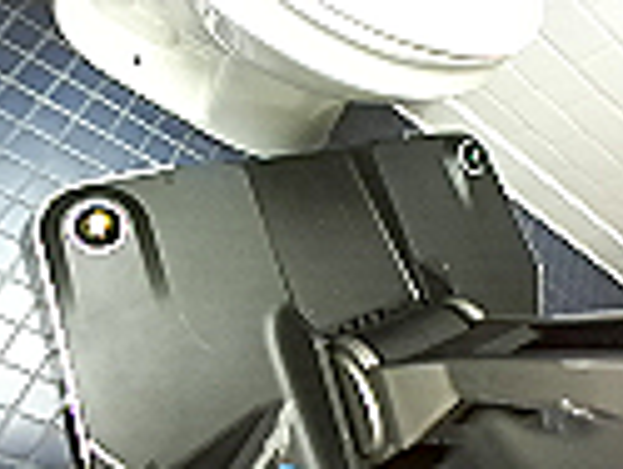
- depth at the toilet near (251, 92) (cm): 70.0
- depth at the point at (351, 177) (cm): 65.1
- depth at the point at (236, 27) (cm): 47.0
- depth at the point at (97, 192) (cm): 46.7
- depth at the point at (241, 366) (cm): 45.8
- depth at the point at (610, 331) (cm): 31.9
